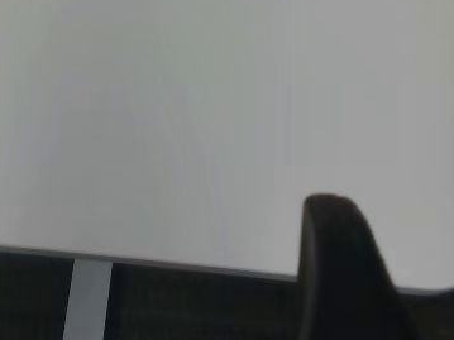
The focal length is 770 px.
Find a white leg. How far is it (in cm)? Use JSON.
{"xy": [84, 329], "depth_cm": 120.6}
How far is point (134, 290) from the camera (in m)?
1.256
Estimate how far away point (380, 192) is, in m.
0.481
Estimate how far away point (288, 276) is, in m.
0.463
